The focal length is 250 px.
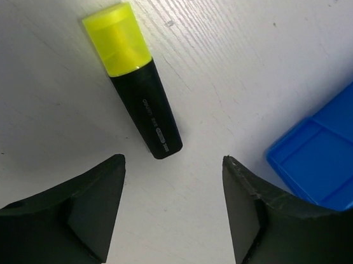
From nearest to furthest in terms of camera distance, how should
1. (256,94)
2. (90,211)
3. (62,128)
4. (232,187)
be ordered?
1. (90,211)
2. (232,187)
3. (62,128)
4. (256,94)

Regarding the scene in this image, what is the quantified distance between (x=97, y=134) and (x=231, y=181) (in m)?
0.098

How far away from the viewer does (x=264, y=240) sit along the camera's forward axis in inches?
2.94

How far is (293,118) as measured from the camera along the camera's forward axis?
0.733ft

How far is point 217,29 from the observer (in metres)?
0.161

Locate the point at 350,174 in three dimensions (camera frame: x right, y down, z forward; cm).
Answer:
(12.5, 3.0, 17.5)

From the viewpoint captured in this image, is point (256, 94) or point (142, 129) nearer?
point (142, 129)

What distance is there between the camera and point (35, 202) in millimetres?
79

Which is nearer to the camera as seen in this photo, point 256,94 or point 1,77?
point 1,77

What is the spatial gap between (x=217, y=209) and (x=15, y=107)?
0.201 meters

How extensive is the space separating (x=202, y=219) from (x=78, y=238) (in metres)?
0.189

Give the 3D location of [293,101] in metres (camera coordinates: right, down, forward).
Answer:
(0.101, -0.027, 0.213)

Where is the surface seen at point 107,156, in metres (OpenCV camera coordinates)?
(-0.050, 0.018, 0.184)

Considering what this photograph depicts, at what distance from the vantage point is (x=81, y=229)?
90 millimetres

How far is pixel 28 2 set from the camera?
12.5 centimetres

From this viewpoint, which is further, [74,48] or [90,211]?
[74,48]

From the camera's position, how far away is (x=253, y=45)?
174 mm

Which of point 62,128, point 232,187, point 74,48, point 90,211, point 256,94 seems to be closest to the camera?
point 90,211

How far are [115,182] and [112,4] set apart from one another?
0.317 ft

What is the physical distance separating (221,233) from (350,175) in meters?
0.156

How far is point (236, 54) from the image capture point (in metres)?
0.174

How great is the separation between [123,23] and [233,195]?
103 millimetres

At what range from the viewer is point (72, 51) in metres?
0.142
